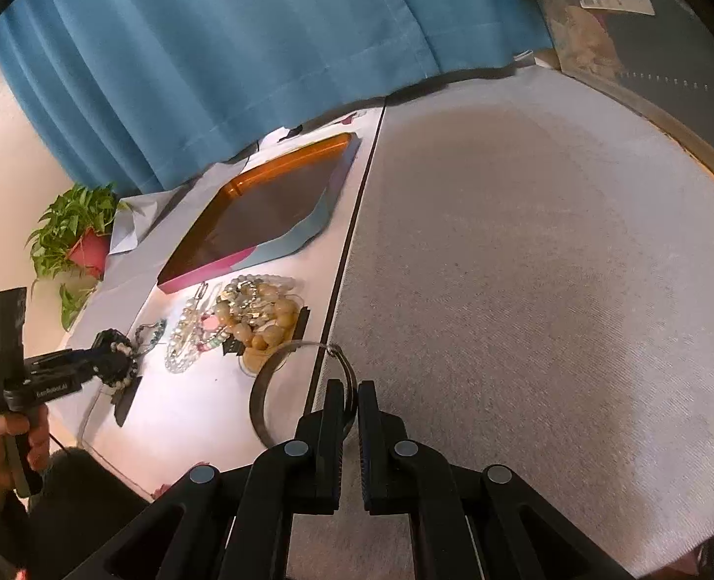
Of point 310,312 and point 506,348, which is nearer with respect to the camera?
point 506,348

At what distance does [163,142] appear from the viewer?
0.610 m

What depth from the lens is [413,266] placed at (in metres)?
0.180

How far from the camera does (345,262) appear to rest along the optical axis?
0.209m

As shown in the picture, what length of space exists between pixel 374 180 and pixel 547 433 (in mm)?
252

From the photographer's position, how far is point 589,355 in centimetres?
10.2

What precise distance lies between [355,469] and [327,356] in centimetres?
6.4

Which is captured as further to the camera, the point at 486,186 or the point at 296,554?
the point at 486,186

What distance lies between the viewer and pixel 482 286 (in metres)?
0.150

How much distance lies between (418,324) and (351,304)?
4.6 cm

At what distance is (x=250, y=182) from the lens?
468mm

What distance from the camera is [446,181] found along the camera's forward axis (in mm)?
230

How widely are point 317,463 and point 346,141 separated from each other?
0.413 metres

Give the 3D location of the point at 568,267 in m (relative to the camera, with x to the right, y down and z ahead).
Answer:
(0.113, -0.014, 0.134)

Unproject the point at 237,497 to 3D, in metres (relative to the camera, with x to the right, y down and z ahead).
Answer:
(-0.030, 0.051, 0.058)

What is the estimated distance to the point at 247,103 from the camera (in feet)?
1.854

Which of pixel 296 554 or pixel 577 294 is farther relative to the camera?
pixel 577 294

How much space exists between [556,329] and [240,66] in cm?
70.8

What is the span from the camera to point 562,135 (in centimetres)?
21.7

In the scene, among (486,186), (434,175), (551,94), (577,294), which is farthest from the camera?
(551,94)

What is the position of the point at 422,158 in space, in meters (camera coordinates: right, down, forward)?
(0.065, -0.129, 0.274)

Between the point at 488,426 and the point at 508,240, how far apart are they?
109 millimetres

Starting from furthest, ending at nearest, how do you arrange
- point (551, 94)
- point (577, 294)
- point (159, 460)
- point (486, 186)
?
point (551, 94) → point (486, 186) → point (159, 460) → point (577, 294)
